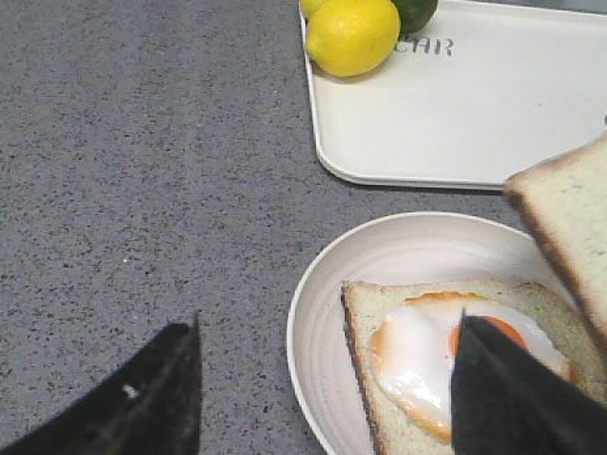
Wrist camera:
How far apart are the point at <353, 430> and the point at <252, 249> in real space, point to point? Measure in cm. 12.8 cm
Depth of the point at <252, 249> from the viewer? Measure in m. 0.395 m
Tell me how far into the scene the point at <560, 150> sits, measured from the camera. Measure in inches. 19.9 in
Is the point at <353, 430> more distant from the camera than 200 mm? yep
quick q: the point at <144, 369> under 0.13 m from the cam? yep
